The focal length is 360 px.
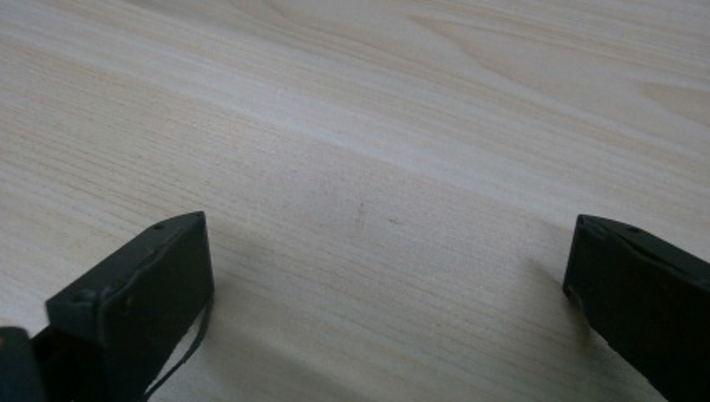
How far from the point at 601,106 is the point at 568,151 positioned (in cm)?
2.6

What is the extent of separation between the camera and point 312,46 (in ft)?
0.453

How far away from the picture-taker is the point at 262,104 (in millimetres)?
125

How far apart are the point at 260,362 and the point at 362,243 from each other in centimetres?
4.0

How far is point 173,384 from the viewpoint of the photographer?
0.282ft

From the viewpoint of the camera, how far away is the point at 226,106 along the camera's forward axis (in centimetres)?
12.5

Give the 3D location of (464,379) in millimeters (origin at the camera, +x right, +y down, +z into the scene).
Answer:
(27, 43, 87)

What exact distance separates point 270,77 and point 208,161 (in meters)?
0.039

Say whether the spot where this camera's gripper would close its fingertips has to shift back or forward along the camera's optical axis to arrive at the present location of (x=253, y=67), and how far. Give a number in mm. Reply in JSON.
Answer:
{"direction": "forward", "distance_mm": 20}

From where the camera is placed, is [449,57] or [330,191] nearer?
[330,191]

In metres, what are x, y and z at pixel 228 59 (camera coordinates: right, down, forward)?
(-0.046, -0.053, 0.135)

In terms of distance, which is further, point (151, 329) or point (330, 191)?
point (330, 191)

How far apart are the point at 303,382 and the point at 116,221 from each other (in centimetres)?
7.1

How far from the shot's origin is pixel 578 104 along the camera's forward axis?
0.126 metres

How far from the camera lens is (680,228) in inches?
4.14

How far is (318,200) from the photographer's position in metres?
0.109

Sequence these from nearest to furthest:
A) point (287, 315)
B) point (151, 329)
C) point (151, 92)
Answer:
1. point (151, 329)
2. point (287, 315)
3. point (151, 92)

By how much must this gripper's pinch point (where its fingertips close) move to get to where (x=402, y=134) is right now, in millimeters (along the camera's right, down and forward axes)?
(7, -30, 7)

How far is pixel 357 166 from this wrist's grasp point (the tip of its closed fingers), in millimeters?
21

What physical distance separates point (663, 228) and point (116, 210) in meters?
0.161

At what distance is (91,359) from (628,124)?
0.156 m

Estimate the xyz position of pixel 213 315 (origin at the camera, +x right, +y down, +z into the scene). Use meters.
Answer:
(-0.036, 0.029, 0.093)

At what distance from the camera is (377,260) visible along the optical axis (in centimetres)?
10.0

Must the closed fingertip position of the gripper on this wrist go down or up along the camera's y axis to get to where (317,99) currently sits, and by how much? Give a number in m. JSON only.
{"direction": "up", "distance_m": 0.044}

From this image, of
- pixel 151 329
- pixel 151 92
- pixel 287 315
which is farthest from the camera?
pixel 151 92

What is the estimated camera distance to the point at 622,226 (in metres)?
0.074

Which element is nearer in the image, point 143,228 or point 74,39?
point 143,228
